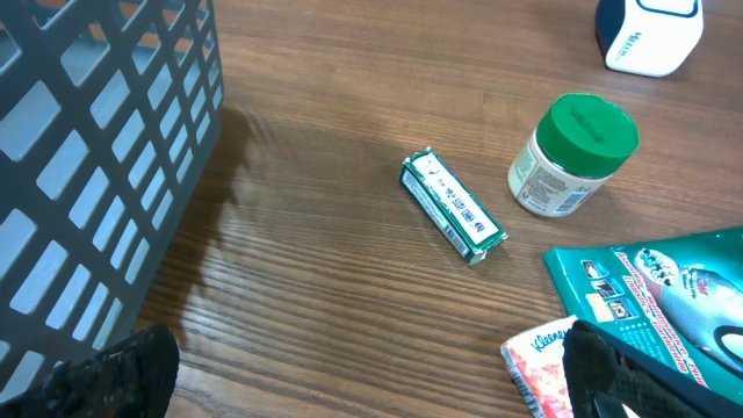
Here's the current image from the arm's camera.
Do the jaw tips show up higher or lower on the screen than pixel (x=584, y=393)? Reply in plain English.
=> In the camera image, the jaw tips appear higher than pixel (x=584, y=393).
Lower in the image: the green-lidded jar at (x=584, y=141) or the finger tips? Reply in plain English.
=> The finger tips are lower in the image.
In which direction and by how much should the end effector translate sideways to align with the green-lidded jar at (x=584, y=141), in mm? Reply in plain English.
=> Measured sideways from the fingers, the position of the green-lidded jar at (x=584, y=141) is 148mm to the right.
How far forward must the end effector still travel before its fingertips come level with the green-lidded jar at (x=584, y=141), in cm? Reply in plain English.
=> Measured along the approach axis, the fingertips are short of the green-lidded jar at (x=584, y=141) by 18.6cm.
